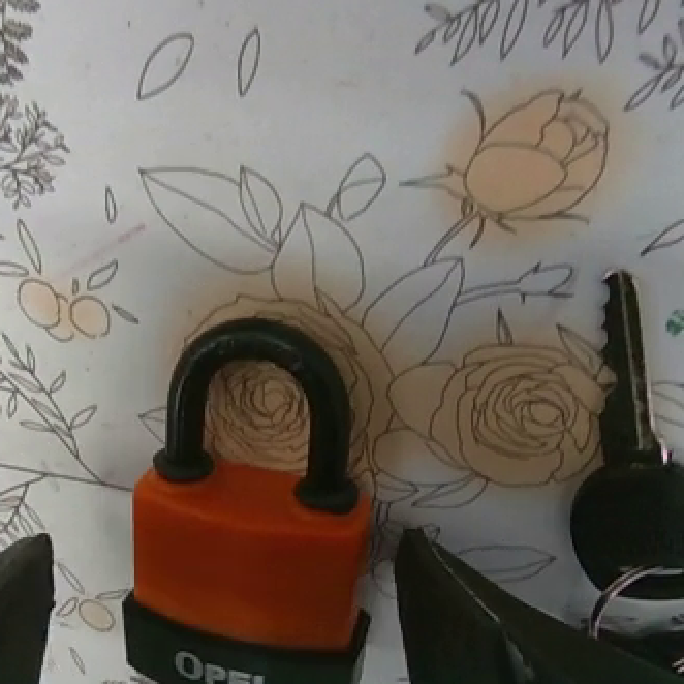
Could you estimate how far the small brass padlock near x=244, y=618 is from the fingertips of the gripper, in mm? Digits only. 12
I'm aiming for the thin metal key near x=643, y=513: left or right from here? right
